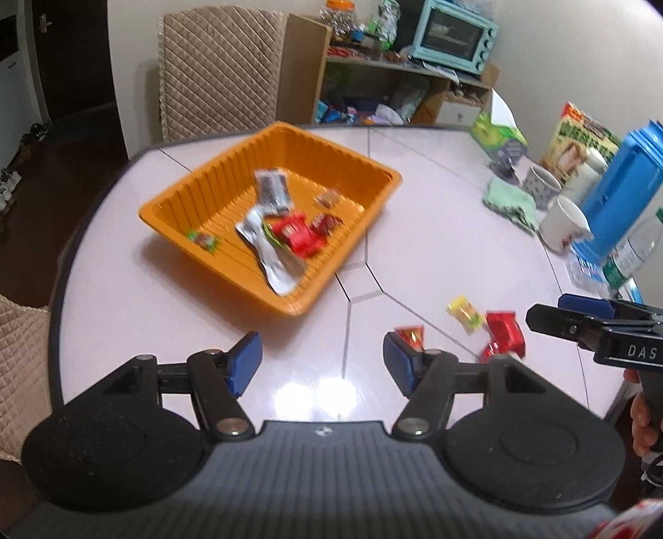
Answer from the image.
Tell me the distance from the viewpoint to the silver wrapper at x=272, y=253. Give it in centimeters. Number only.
33.9
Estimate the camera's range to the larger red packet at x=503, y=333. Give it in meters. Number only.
0.320
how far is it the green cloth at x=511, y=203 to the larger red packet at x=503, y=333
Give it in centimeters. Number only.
31.1
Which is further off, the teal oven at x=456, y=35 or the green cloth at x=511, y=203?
teal oven
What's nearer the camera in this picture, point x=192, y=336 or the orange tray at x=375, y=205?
point x=192, y=336
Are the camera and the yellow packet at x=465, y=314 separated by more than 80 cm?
No.
